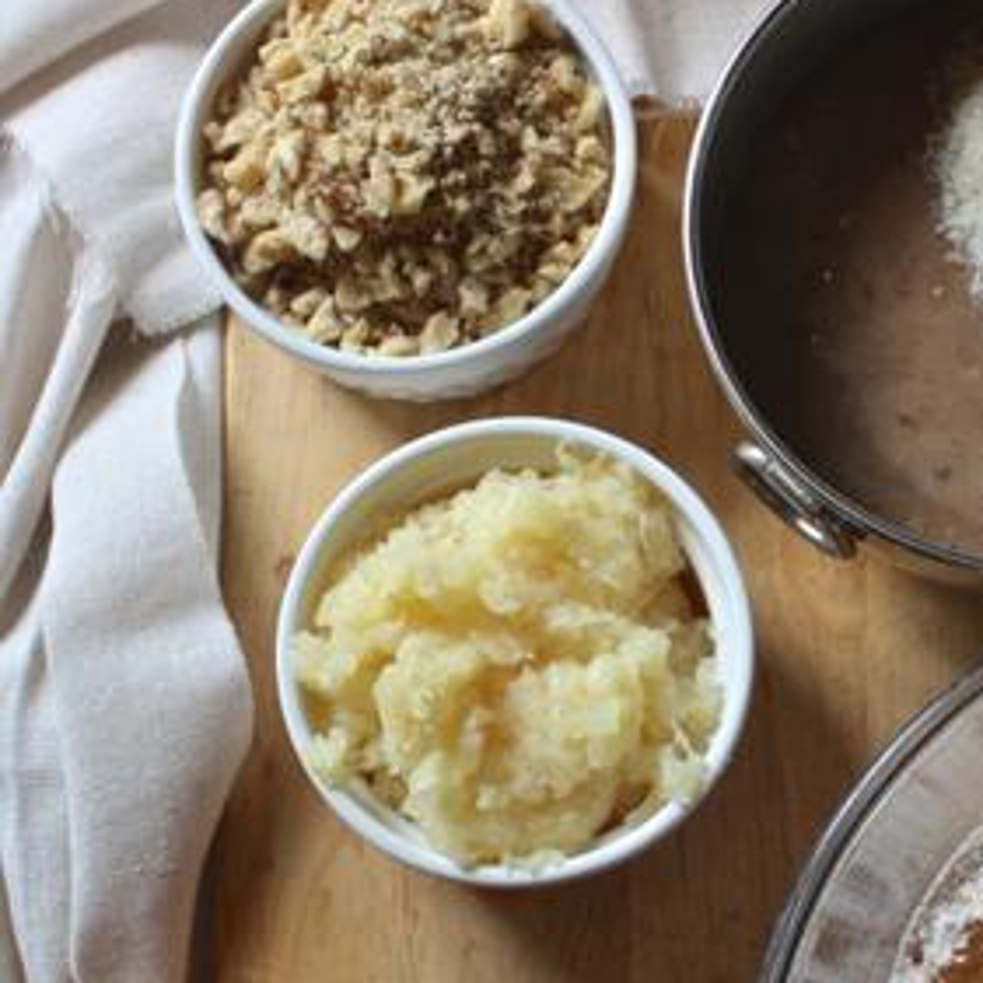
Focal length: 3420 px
Prompt: Can the hand, opened 200 millimetres, get around the white ceramic ramekin at (x=449, y=477)? Yes or no?
Response: yes

Prompt: The crushed pineapple width (mm)? No need to be exact. Just the number.
Response: 87

Prompt: distance from camera to the white ceramic ramekin at (x=449, y=477) (mm)? No need to be exact. Just the number.
Response: 738

Prompt: distance camera the crushed pineapple
Report lengths in mm. No need to be exact. Just the number.
Response: 713

